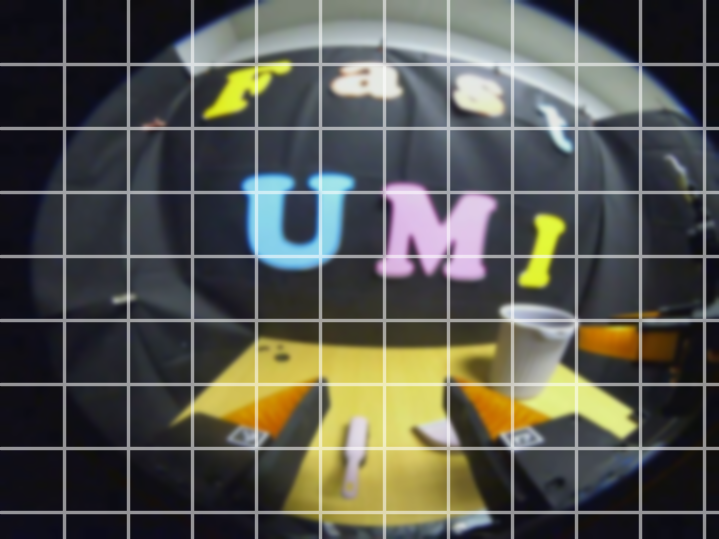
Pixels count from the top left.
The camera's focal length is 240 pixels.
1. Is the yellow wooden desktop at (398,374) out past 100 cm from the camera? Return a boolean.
False
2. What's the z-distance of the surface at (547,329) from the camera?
38.1 cm
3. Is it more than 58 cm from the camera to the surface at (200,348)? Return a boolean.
True
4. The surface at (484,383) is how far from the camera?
56.4 cm
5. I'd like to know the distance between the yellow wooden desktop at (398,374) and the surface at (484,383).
26.9 cm
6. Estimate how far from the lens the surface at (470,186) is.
63.0 cm
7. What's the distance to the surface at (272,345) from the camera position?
83.1 cm
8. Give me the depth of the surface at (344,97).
57.2 cm
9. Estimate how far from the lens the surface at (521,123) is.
54.3 cm
